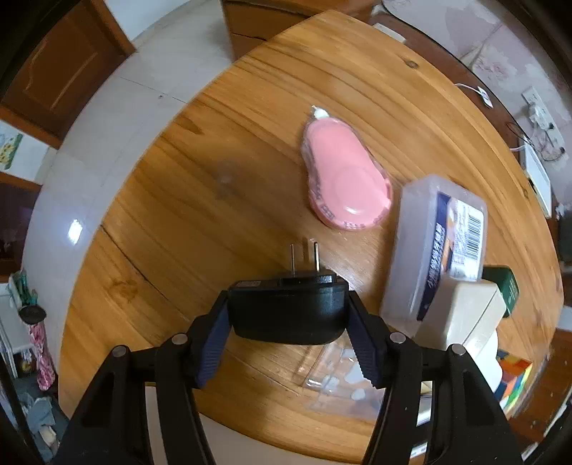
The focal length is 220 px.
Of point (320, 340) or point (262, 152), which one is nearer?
point (320, 340)

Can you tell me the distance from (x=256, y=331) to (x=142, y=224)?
9.9 centimetres

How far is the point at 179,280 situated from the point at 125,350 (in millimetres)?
63

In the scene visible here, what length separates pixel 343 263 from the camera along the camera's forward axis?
12.5 cm

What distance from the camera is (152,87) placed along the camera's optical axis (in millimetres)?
687

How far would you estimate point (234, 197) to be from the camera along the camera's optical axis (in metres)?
0.125

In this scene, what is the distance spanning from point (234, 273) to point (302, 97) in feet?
0.414

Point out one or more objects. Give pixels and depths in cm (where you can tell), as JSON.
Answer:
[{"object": "pink oval case", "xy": [343, 178], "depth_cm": 11.2}, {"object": "clear plastic sleeve", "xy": [340, 379]}, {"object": "black plug adapter", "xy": [287, 307], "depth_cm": 9.7}, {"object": "wooden table", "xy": [200, 186], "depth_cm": 12.5}, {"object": "translucent plastic box", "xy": [435, 246], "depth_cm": 9.4}]

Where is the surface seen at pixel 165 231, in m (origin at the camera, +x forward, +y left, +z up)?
(0.122, 0.076, 0.005)

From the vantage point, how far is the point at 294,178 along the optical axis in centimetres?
12.7

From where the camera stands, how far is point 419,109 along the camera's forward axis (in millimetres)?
135

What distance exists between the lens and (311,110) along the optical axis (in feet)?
0.428

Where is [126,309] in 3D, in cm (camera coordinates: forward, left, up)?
(11.8, 11.1, -4.9)

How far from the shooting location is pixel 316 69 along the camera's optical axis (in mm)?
133

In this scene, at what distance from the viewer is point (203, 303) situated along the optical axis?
0.121m

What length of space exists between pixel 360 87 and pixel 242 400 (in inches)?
9.55

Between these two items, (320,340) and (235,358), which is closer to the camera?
(320,340)

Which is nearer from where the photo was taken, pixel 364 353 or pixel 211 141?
pixel 364 353
